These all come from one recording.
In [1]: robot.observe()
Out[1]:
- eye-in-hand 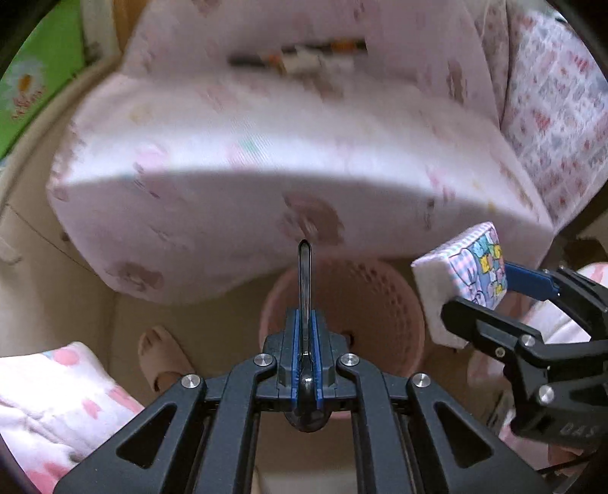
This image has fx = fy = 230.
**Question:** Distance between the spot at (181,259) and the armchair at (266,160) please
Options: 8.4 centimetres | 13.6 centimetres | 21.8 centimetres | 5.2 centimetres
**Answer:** 21.8 centimetres

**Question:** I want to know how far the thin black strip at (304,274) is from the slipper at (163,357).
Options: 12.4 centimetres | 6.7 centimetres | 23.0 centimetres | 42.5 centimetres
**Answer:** 42.5 centimetres

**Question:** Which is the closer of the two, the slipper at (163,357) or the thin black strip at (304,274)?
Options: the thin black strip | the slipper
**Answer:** the thin black strip

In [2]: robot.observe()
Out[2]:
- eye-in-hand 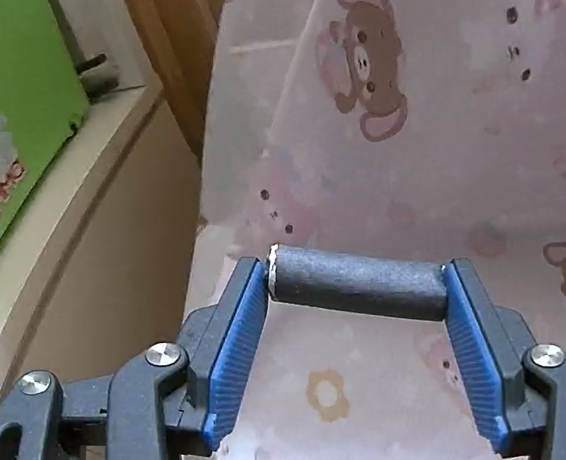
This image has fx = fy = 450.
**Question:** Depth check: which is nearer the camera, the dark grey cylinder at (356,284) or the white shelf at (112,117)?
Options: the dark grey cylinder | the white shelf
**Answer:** the dark grey cylinder

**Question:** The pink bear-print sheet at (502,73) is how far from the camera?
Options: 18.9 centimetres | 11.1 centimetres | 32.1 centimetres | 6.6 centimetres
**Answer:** 18.9 centimetres

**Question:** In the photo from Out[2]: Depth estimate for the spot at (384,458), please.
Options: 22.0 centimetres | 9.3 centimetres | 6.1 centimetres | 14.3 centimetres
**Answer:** 22.0 centimetres

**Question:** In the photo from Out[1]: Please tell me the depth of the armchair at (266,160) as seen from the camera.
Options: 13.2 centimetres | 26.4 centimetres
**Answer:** 13.2 centimetres

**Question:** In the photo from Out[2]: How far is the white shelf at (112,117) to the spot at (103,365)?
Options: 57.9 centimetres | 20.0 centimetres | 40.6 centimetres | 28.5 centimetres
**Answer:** 28.5 centimetres

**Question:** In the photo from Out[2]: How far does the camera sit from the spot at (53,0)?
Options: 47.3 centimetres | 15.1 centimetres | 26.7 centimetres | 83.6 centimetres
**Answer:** 47.3 centimetres

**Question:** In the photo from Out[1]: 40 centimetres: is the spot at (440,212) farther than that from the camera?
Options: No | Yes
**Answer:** No

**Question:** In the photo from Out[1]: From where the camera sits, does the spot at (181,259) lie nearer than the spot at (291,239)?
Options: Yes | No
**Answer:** No

